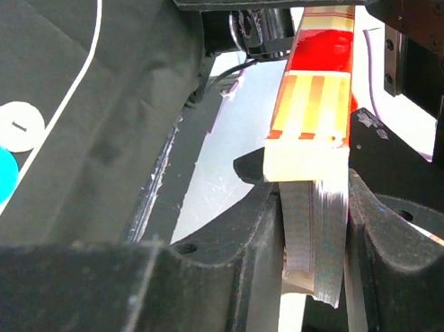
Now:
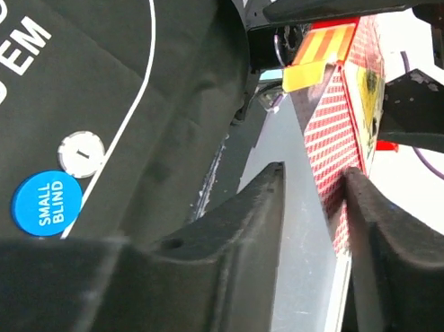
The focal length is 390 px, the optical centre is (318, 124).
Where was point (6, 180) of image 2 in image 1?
out of view
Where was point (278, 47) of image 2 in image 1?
[234, 32]
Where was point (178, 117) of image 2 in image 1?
[127, 96]
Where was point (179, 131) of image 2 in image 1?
[128, 110]
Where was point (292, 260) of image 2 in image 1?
hidden
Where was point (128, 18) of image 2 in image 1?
out of view
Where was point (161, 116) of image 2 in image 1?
[108, 92]
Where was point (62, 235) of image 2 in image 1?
out of view
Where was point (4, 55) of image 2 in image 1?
out of view
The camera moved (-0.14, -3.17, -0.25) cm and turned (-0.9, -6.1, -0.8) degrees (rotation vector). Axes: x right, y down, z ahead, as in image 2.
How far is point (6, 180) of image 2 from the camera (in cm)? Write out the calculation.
In image 1: out of view, so can't triangulate
Depth ≈ 27.8 cm
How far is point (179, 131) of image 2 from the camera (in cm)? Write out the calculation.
In image 1: (128, 110)
Lens distortion: small
With the camera's turn undone = (128, 110) rotated by (0.9, 6.1, 0.8) degrees = (177, 102)
Parallax in y = 102 - 131 = -29 px
Pixels from centre = 102 - 124 = -22 px
Depth = (focal length · move down - pixels from centre · move ahead) / parallax = (390 · (-3.17) - (-22) · (-0.25)) / (-29) = (-1236.3 - 5.5) / (-29) = -1241.8 / (-29) = 42.8 cm
